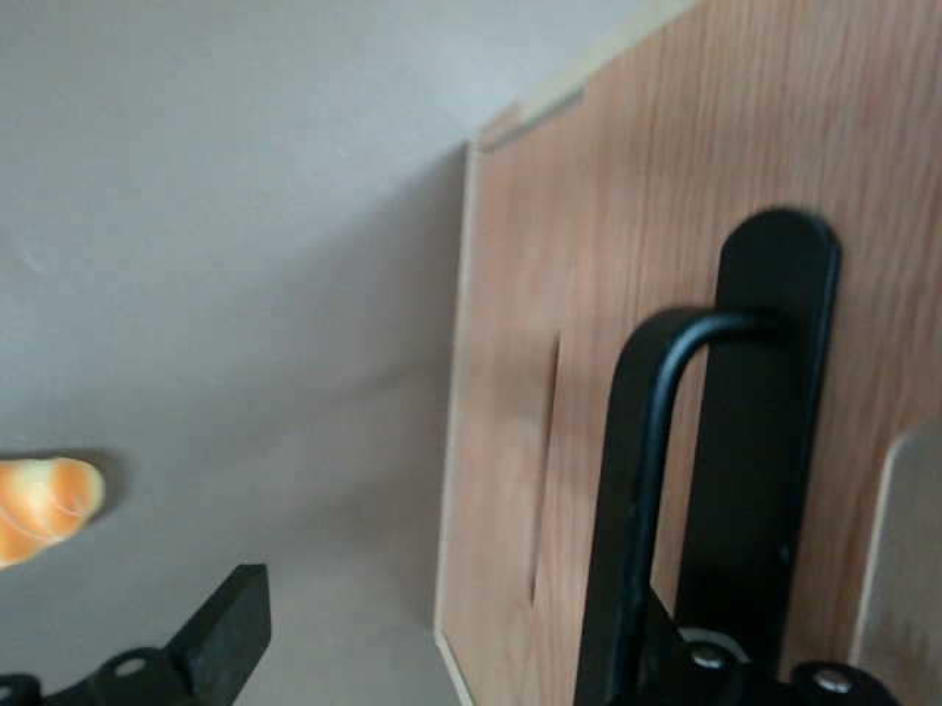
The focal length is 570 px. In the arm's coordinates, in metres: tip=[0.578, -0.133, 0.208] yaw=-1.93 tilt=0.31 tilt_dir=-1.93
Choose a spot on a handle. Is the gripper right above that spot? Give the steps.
Handle: at (646, 486)
Going straight down, the gripper lands at: (353, 398)
Error right in the image ≈ 0.030 m
Error up in the image ≈ 0.035 m, after correcting for the viewing angle (in raw pixels, the point is below the landing spot)
Image right, in the arm's axes = (cos(yaw), sin(yaw)) = (cos(-1.93), sin(-1.93)) = (-0.352, -0.936)
Image up, in the arm's axes = (-sin(yaw), cos(yaw)) = (0.936, -0.352)
Move = error right × image right + error up × image up = 0.030 × (-0.352, -0.936) + 0.035 × (0.936, -0.352) = (0.022, -0.040) m
Target = tip + move = (0.578, -0.133) + (0.022, -0.040) = (0.600, -0.173) m
Distance to move = √(0.022² + (-0.040)²) = 0.046 m
Lined up (within 0.02 m)? 0.046 ≥ 0.02, so no
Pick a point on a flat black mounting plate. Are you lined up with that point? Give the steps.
Flat black mounting plate: at (773, 397)
Going straight down, the gripper lands at: (353, 398)
Error right in the image ≈ 0.068 m
Error up in the image ≈ 0.048 m
Image right, in the arm's axes = (cos(yaw), sin(yaw)) = (cos(-1.93), sin(-1.93)) = (-0.352, -0.936)
Image up, in the arm's axes = (-sin(yaw), cos(yaw)) = (0.936, -0.352)
Move = error right × image right + error up × image up = 0.068 × (-0.352, -0.936) + 0.048 × (0.936, -0.352) = (0.021, -0.081) m
Target = tip + move = (0.578, -0.133) + (0.021, -0.081) = (0.599, -0.214) m
Distance to move = √(0.021² + (-0.081)²) = 0.084 m
Lined up (within 0.02 m)? 0.084 ≥ 0.02, so no
